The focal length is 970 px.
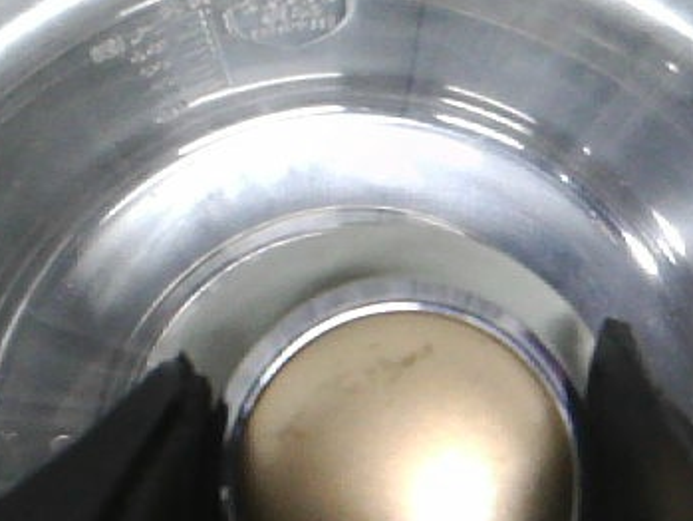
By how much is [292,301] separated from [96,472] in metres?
0.041

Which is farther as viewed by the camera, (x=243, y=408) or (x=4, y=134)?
(x=4, y=134)

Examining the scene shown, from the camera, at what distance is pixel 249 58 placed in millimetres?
202

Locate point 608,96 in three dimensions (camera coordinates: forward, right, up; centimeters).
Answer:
(20.1, 5.5, 3.5)

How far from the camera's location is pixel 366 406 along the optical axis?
0.355ft

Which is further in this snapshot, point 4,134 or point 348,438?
point 4,134

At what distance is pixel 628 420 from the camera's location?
105 mm

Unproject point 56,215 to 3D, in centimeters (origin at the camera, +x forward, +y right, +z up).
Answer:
(20.6, -5.9, 0.9)

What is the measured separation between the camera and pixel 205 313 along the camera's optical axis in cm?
12.9

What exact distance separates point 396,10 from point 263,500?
0.119m

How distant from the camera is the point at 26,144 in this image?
0.195 metres

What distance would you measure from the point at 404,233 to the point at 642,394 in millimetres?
43

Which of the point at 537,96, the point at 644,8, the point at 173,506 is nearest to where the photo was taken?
the point at 173,506

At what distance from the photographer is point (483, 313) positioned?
11.2cm

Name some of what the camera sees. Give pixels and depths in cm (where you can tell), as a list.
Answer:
- round metal knob (404, 488): 10.5 cm
- glass lid (378, 146)

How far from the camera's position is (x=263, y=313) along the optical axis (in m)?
0.125

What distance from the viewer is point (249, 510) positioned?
0.108 meters

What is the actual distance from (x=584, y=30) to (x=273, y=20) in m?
0.063
